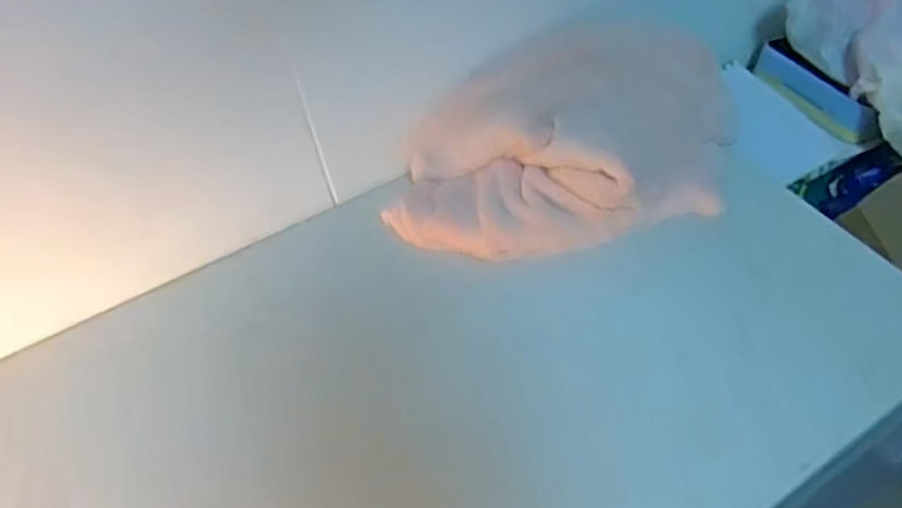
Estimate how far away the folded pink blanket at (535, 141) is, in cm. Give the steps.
Opposite edges: (381, 214), (732, 125)
Physical size ≈ 35.8 cm
Apparent size = √((732 - 381)² + (214 - 125)²) = 362 px
Focal length ≈ 760 px
Distance from the camera = focal length · physical size / apparent size = 760 · 35.8 / 362 = 75.2 cm
